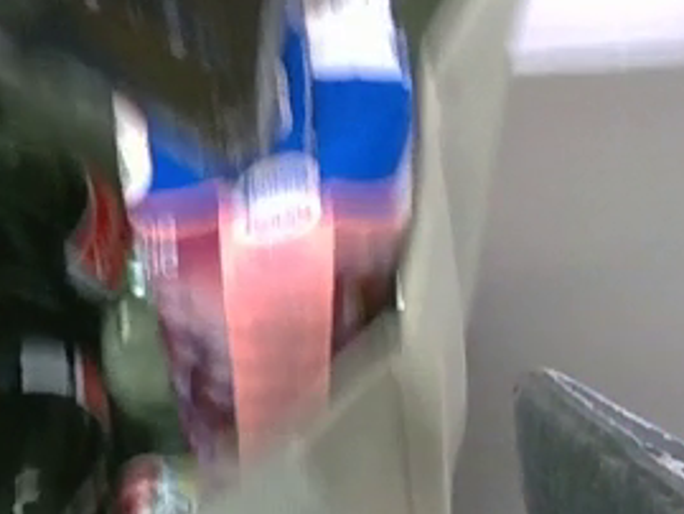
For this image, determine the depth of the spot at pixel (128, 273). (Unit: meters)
Approx. 0.457 m
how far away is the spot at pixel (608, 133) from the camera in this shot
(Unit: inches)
Approx. 27.8 in
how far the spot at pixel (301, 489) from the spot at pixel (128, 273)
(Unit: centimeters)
Approx. 23.4 cm
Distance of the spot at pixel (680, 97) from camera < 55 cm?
No
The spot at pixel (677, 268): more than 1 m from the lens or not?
No
